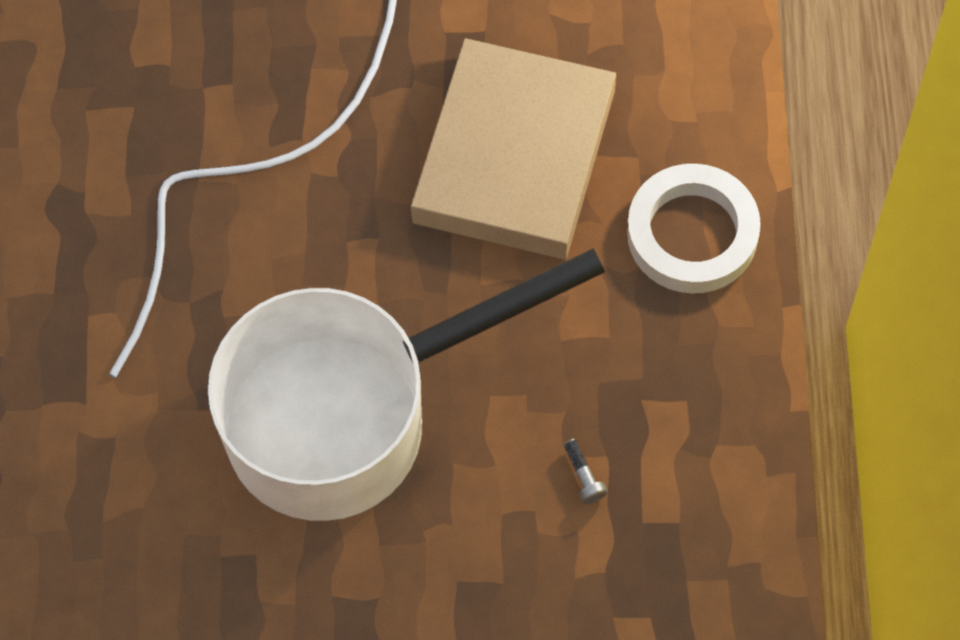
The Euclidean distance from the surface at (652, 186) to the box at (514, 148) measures 0.12 metres.
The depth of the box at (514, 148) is 2.04 metres.
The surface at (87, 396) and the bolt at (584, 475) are 0.43 metres apart.
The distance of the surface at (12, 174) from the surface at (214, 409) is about 0.34 metres.
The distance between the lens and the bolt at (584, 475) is 1.93 metres.
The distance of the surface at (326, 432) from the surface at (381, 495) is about 0.08 metres.
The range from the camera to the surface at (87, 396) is 1.99 metres.
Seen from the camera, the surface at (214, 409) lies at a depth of 1.88 metres.
